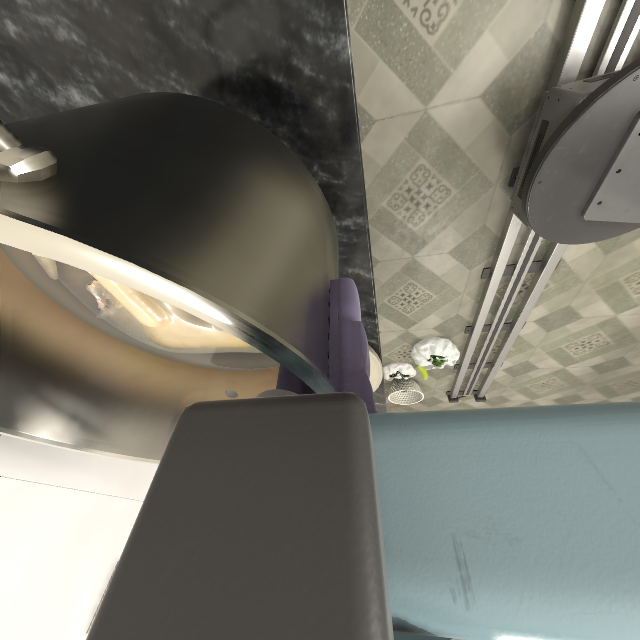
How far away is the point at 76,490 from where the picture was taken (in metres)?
0.440

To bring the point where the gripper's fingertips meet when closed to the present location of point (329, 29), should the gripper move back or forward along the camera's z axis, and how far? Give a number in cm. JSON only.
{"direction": "forward", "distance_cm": 2.8}

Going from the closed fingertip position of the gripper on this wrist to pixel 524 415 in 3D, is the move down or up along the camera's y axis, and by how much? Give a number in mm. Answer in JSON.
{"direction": "down", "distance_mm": 32}

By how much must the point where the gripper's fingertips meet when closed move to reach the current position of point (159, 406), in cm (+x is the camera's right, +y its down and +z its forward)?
(-12.4, 7.8, 6.9)

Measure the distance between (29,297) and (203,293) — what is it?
0.569 ft

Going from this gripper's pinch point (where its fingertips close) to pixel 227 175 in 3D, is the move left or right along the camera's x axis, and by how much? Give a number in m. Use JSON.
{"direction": "left", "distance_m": 0.034}

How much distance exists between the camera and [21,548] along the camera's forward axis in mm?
369

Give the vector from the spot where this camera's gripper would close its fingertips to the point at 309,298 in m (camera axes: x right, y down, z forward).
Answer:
(-0.006, 0.005, -0.033)

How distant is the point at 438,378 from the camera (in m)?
1.882

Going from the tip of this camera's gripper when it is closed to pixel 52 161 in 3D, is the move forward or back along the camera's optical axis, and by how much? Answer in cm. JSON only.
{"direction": "back", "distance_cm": 6.8}

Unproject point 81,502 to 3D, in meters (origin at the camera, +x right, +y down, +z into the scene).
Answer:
(-0.430, 0.329, 0.445)

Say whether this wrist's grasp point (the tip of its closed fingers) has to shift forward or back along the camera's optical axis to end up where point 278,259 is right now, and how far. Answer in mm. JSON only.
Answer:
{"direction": "back", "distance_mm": 40}

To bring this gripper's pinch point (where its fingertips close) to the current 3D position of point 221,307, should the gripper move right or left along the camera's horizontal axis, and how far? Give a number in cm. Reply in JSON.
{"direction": "left", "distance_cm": 2.2}

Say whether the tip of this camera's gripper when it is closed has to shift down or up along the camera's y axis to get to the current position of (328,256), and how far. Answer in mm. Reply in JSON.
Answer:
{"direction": "up", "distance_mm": 19}

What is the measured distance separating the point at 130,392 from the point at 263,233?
17.9 centimetres

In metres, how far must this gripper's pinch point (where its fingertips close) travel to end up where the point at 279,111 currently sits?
0.152

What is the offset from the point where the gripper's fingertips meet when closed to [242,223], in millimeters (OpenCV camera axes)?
(-26, -16, -45)

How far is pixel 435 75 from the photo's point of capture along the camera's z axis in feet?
2.233

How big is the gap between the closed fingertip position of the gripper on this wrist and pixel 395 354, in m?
1.667

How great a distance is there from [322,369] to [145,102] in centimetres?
12.5
